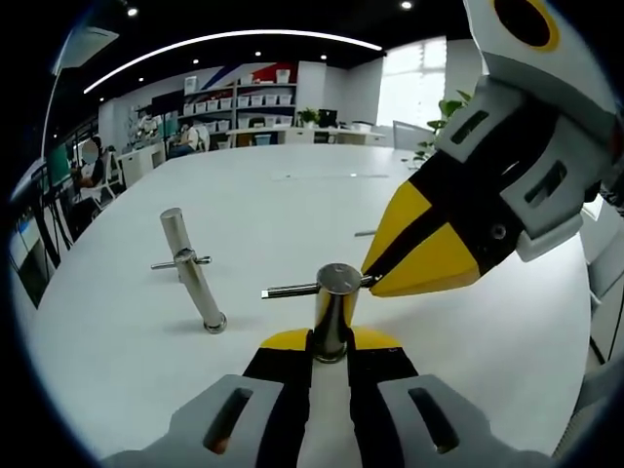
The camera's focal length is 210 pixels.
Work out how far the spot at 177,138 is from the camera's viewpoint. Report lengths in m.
About 2.938 m from the camera.

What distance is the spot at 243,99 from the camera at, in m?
Close to 3.631 m.

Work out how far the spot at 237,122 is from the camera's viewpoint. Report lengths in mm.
It's about 3853 mm away.

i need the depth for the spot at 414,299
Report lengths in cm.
That's 15.9 cm.

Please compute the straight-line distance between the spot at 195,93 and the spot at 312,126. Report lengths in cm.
Estimated: 326.1 cm.

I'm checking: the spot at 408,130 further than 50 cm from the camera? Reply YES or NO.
YES

